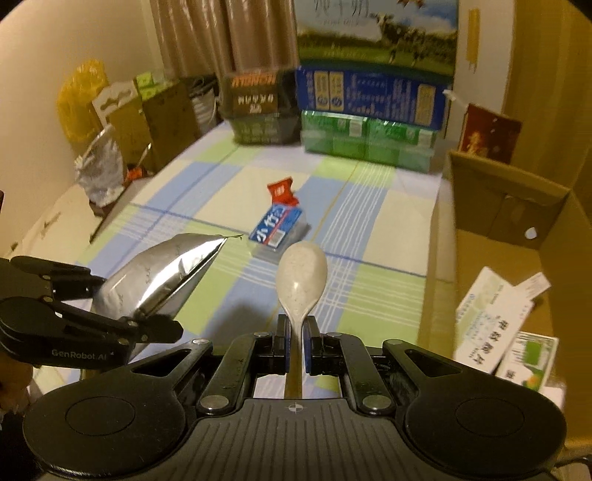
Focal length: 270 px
(1) What is the distance between the camera and point <230, 201>? Reply in plain English.
Solution: Point <230, 201> lies at roughly 48.0 centimetres from the camera.
(2) what's the gap in depth from point <131, 335> to point <276, 78>
Reply in plain English.
Solution: Point <276, 78> is farther from the camera than point <131, 335> by 33.2 centimetres.
(3) Point <375, 307> or point <262, 95>: which one is nearer the camera? Reply in plain English.
Solution: Comparing point <375, 307> and point <262, 95>, the smaller distance from the camera belongs to point <375, 307>.
(4) what depth is point <111, 351> at
Reply in plain English.
Solution: In this image, the depth of point <111, 351> is roughly 12.3 centimetres.
(5) From this vantage point, how far off is point <255, 174>? Reply in plain English.
Solution: The estimated depth of point <255, 174> from the camera is 52.8 centimetres.
(6) In three-dimensional space, how far apart are point <230, 201> and point <255, 174>? Reply in plain English.
Solution: The real-world distance between point <230, 201> and point <255, 174> is approximately 8.6 centimetres.
